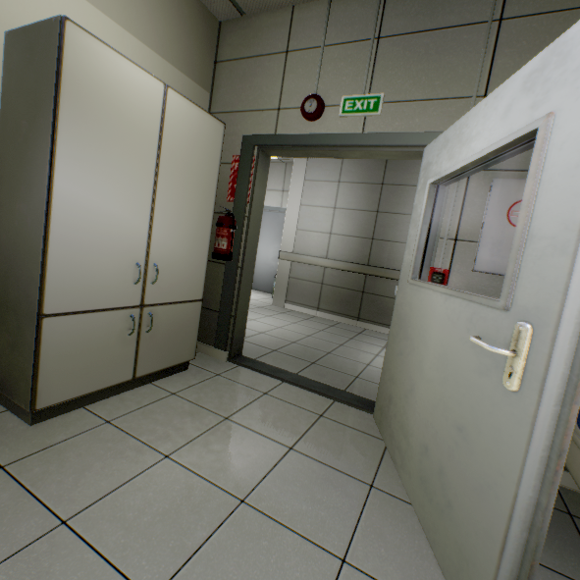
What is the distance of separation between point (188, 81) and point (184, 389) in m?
2.72

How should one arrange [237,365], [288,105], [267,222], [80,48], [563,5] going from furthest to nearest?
[267,222] > [237,365] > [288,105] > [563,5] > [80,48]

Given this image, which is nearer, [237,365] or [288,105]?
[288,105]

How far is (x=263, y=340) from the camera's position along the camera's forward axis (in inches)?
160

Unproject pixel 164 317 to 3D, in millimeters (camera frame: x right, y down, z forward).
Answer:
(-949, 205, 2418)

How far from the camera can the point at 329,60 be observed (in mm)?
2555

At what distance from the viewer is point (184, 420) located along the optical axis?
6.82 ft

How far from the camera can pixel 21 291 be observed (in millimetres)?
1770

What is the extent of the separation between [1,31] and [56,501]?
96.3 inches

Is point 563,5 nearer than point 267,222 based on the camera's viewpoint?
Yes

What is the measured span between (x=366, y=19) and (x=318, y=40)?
1.34 feet

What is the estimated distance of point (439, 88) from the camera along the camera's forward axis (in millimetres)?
2191

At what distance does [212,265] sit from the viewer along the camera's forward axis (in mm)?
3211

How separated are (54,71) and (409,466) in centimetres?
270

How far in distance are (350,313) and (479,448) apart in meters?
4.73

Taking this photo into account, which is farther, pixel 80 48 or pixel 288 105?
pixel 288 105

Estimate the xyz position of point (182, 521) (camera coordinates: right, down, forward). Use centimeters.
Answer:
(-45, 97, 136)

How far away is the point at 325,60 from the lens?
257 centimetres

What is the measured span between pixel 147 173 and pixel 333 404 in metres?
2.20

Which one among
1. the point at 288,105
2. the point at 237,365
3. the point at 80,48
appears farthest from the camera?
the point at 237,365

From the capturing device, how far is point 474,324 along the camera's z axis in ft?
4.19

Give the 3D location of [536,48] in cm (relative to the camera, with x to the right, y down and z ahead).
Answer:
(158, -155, 193)

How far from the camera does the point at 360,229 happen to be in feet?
18.7
